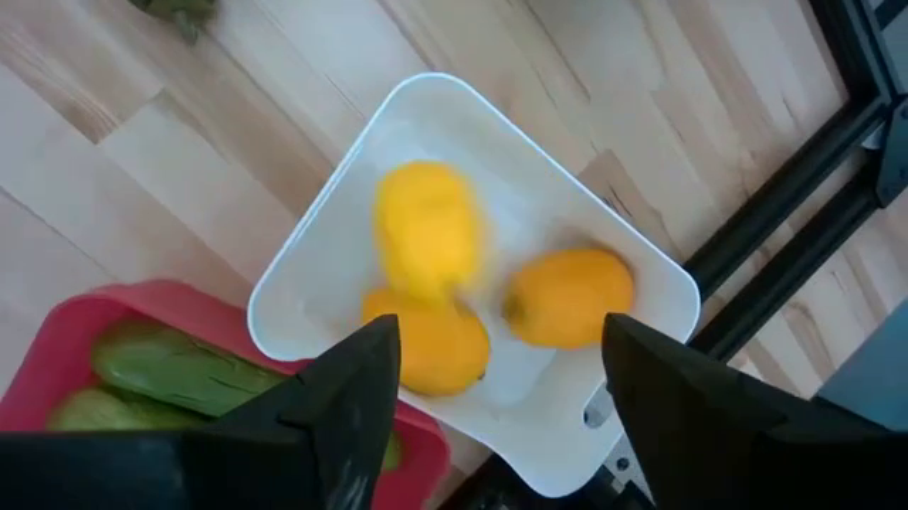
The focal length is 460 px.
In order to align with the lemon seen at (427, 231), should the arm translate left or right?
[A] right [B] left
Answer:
B
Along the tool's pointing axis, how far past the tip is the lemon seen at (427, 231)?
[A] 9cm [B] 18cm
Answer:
A
